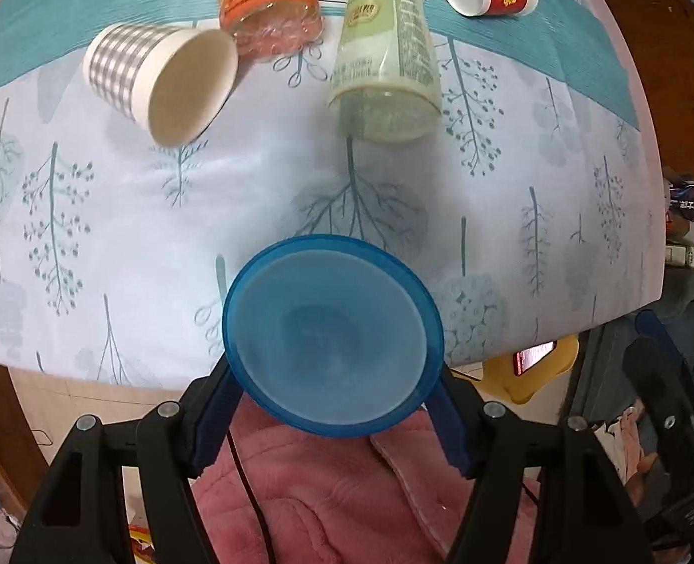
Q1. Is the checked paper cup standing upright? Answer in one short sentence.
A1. No, the checked paper cup is lying on its side.

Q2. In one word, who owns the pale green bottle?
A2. Unknown

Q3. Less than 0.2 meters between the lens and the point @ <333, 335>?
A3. Yes

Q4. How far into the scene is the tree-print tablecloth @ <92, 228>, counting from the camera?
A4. 0.156 meters

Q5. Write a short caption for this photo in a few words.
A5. Gripper holding a blue bowl by a table

